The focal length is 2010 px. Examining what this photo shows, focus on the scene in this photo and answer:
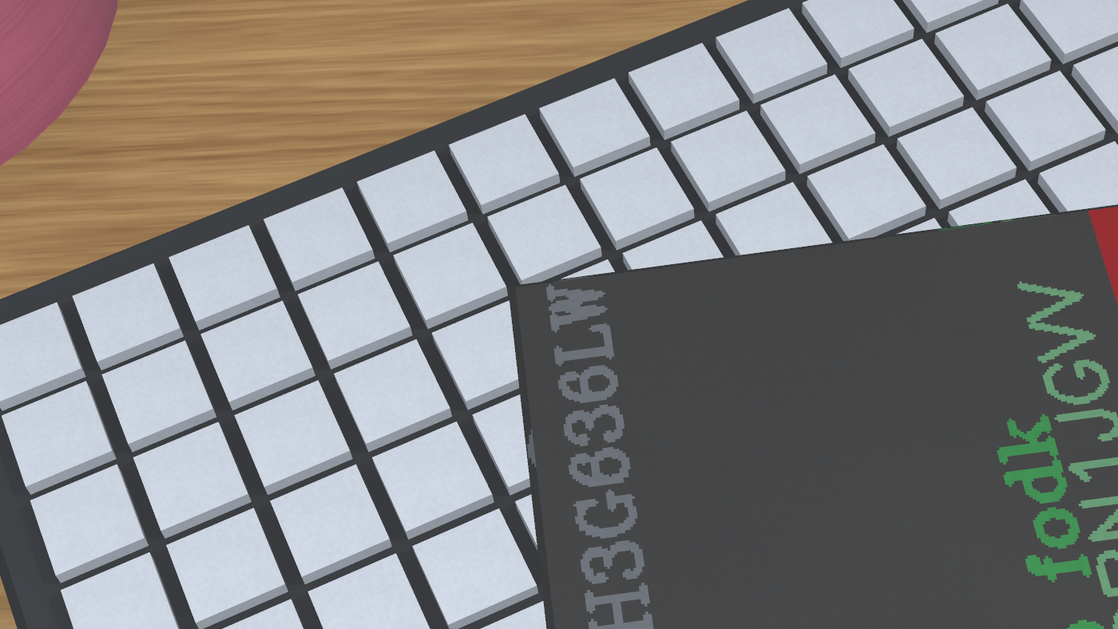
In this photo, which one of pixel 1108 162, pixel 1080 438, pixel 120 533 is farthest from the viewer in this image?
pixel 1108 162

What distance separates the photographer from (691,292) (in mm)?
203

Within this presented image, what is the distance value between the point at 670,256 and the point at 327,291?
2.48 inches

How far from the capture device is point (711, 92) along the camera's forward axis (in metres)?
0.387

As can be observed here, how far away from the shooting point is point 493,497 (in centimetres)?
34.7

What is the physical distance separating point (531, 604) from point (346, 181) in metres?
0.097

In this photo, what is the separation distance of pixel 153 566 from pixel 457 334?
0.067 meters

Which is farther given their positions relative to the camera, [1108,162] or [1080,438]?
[1108,162]

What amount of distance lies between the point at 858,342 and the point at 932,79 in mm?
197

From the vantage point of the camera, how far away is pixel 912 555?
0.609 ft

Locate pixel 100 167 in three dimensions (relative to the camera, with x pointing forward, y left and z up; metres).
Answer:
(0.411, 0.094, 0.030)

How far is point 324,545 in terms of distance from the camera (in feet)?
1.120

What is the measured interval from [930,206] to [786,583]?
199 mm

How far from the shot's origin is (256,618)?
0.335 m

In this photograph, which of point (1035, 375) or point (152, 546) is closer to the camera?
point (1035, 375)

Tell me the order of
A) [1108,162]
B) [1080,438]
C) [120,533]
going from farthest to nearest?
[1108,162] > [120,533] > [1080,438]

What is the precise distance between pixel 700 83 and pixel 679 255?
0.040m

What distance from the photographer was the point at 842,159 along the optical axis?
0.380 metres

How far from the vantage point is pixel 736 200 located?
377mm

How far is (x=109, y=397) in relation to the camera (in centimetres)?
36.5

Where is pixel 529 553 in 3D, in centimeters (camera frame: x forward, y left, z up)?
(34.1, 0.5, -4.0)

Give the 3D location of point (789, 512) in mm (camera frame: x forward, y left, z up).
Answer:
(189, -22, -19)
